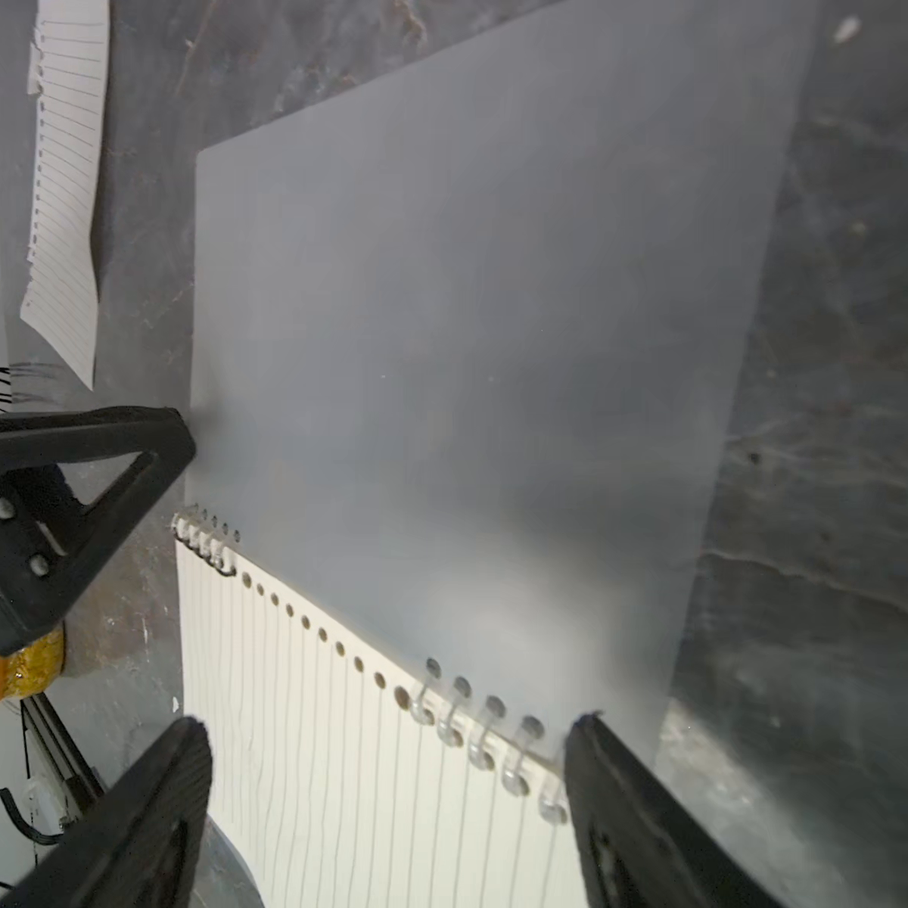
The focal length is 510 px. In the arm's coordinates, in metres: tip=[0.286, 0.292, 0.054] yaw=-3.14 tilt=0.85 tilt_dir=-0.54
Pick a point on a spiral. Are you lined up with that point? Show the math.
Spiral: pixel (481, 753)
Going straight down, the gripper lands at: (516, 659)
Gap right in the image: about -0.008 m
Gap up in the image: about -0.025 m
Image right, in the arm's axes = (cos(yaw), sin(yaw)) = (cos(-3.14), sin(-3.14)) = (-1.000, -0.002)
Image up, in the arm's axes = (-sin(yaw), cos(yaw)) = (0.002, -1.000)
Move = gap right * image right + gap up * image up = -0.008 * (-1.000, -0.002) + (-0.025) * (0.002, -1.000) = (0.008, 0.025) m
New position = tip + move = (0.286, 0.292) + (0.008, 0.025) = (0.294, 0.317) m
Distance to move = sqrt(0.008^2 + 0.025^2) = 0.026 m
Lined up (within 0.02 m)? 0.026 >= 0.02, so no
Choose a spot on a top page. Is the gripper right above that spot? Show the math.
Top page: pixel (346, 771)
Going straight down, the gripper lands at: (516, 659)
Gap right in the image: about -0.064 m
Gap up in the image: about -0.058 m
Image right, in the arm's axes = (cos(yaw), sin(yaw)) = (cos(-3.14), sin(-3.14)) = (-1.000, -0.002)
Image up, in the arm's axes = (-sin(yaw), cos(yaw)) = (0.002, -1.000)
Move = gap right * image right + gap up * image up = -0.064 * (-1.000, -0.002) + (-0.058) * (0.002, -1.000) = (0.064, 0.058) m
New position = tip + move = (0.286, 0.292) + (0.064, 0.058) = (0.350, 0.350) m
Distance to move = sqrt(0.064^2 + 0.058^2) = 0.086 m
Lined up (within 0.02 m)? 0.086 >= 0.02, so no
